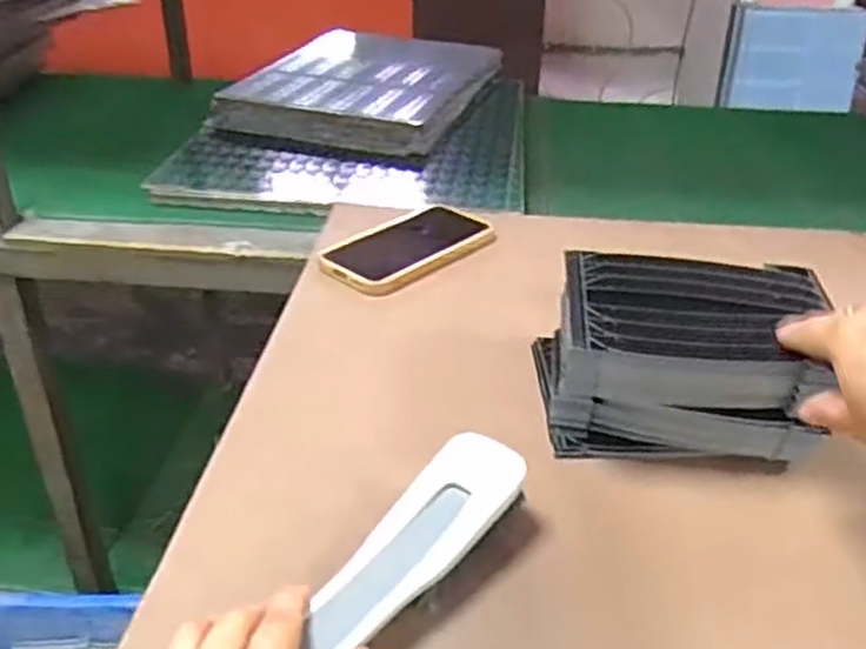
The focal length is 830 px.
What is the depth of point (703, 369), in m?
0.497
